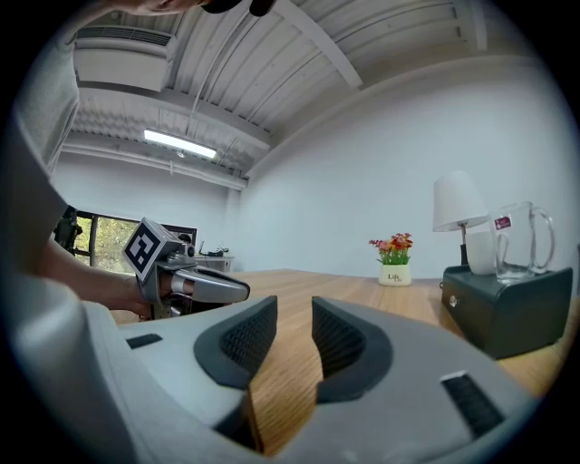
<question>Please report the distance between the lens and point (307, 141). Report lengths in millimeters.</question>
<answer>Around 1591 mm</answer>
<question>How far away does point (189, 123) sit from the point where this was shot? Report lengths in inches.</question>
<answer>Around 61.0 in</answer>
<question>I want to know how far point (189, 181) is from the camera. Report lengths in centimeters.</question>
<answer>Around 241.1 cm</answer>
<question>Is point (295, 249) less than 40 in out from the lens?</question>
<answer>No</answer>
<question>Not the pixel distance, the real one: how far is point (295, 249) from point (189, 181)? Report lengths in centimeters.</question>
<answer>Around 266.5 cm</answer>
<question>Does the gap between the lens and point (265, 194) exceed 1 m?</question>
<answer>Yes</answer>
